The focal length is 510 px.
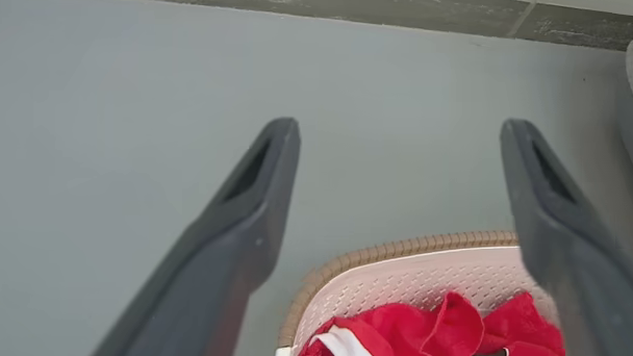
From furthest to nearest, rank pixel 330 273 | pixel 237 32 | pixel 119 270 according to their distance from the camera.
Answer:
pixel 237 32 → pixel 119 270 → pixel 330 273

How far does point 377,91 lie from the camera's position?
1.927 ft

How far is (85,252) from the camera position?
45.9 cm

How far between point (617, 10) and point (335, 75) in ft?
1.354

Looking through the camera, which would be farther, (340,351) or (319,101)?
(319,101)

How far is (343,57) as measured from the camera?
0.599 m

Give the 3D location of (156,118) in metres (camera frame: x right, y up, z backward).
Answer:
(-0.157, 0.061, -0.523)

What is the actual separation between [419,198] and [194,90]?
262 millimetres

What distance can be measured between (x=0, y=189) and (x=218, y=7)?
291 millimetres

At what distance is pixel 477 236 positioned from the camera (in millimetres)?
360

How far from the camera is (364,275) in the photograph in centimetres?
36.7

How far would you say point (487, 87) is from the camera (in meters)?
0.620

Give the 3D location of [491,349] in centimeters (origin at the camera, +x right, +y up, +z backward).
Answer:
(15.0, -14.6, -43.8)

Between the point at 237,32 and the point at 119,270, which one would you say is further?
the point at 237,32

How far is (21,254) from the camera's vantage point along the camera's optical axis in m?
0.450

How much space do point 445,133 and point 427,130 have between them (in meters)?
0.022

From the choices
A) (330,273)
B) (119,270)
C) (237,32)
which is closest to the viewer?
(330,273)

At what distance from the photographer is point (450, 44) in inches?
25.29

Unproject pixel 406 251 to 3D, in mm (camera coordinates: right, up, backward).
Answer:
(62, -49, -350)

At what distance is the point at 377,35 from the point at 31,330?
0.460 metres

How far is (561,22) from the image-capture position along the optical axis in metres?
0.641

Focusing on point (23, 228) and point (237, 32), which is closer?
point (23, 228)

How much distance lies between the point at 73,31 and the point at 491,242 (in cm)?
47.2
